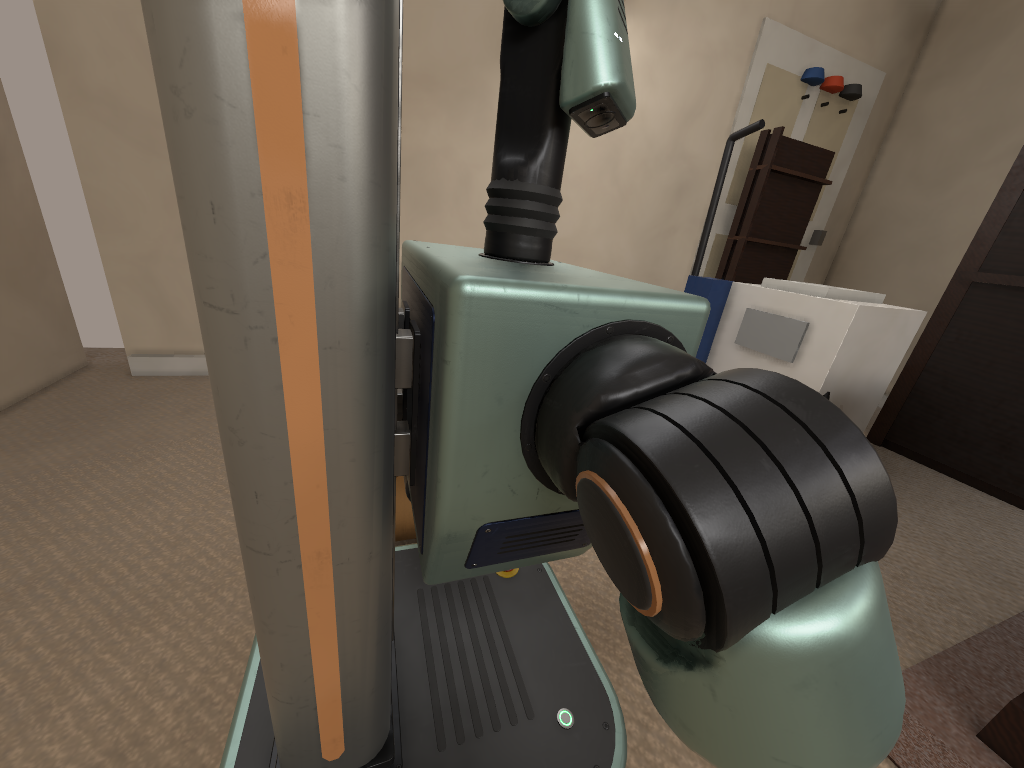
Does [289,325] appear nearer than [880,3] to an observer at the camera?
Yes

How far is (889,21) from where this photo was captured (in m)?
2.303

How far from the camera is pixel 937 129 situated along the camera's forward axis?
239.2 cm

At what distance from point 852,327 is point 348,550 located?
5.914 ft

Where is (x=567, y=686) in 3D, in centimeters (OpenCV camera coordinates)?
(7.4, 40.5, 50.4)

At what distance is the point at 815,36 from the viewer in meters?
2.184

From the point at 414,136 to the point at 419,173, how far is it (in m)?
0.149

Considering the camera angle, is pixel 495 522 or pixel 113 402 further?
pixel 113 402

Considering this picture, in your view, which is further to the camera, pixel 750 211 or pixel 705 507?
pixel 750 211

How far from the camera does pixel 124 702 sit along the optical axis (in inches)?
24.70

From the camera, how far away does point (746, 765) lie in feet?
0.462

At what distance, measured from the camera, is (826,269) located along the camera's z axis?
2.956 m

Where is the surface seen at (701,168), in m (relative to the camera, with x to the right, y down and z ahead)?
(1.142, -1.299, 2.269)

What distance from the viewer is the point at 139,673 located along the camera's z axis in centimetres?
66.7

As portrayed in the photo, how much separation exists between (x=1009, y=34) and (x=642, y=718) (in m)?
3.907

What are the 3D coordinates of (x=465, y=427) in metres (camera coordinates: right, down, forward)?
(-0.026, 0.024, 0.211)

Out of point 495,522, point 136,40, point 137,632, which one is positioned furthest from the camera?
point 136,40

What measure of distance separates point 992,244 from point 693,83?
156.3 cm

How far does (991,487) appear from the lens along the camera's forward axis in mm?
1653

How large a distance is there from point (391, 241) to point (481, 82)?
6.547 feet

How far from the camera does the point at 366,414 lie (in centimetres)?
24.9

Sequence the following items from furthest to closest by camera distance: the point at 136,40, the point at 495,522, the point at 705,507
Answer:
the point at 136,40 → the point at 495,522 → the point at 705,507

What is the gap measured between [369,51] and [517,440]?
8.35 inches
